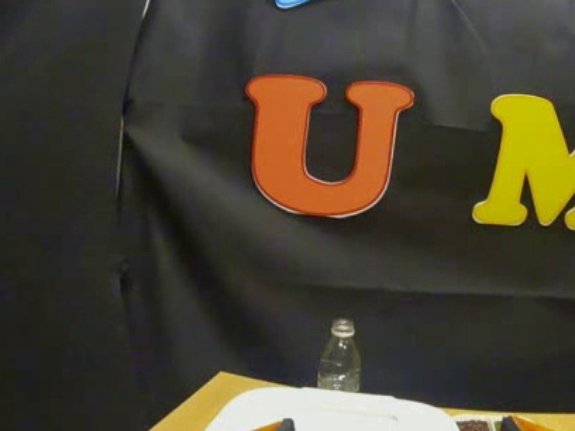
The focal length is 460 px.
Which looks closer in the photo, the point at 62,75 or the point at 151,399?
the point at 62,75

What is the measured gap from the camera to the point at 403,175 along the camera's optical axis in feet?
2.62

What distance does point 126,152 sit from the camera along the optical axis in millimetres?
900

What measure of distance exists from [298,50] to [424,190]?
1.310ft

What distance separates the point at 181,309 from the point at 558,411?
0.83 m

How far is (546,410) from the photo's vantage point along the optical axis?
0.73 meters

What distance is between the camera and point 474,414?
631 millimetres

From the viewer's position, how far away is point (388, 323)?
0.82 m

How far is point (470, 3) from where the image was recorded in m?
0.74

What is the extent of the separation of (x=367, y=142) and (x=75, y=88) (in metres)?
0.58

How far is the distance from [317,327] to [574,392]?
55.5 centimetres

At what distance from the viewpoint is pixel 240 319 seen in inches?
34.48

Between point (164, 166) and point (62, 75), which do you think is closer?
point (62, 75)

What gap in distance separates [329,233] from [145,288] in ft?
1.36

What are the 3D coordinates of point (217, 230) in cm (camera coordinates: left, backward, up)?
(13.6, -86.5, -3.1)

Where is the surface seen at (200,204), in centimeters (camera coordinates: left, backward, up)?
(17.1, -86.8, 2.4)

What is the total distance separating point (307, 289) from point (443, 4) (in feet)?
2.23

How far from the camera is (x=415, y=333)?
80.7cm

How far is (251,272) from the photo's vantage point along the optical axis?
0.86m

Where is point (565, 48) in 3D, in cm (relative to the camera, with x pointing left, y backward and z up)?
(-50.4, -68.5, 37.8)
